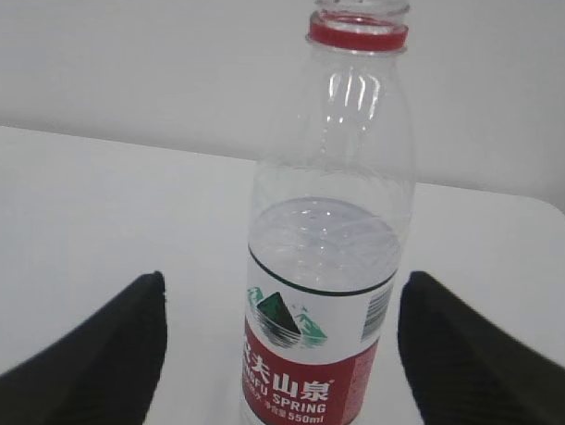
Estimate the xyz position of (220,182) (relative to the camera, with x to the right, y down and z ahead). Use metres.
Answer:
(-0.065, -0.031, 0.473)

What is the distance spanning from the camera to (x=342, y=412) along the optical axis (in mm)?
212

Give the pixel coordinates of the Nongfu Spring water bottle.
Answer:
(325,267)

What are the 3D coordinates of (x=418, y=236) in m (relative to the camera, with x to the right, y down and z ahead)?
(0.125, 0.022, 0.418)

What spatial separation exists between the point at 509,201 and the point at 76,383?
0.493 meters

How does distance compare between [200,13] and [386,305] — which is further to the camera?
[200,13]

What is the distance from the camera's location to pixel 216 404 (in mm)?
266

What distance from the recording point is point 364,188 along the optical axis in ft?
0.511

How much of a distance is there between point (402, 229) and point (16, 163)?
0.401 meters

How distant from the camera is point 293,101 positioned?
19.16 inches

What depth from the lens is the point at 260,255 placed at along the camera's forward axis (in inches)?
7.01

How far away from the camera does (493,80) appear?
44.2cm

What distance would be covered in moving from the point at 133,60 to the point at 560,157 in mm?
466

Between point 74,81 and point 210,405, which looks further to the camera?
point 74,81

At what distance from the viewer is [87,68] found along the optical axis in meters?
0.502

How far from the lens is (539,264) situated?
395mm
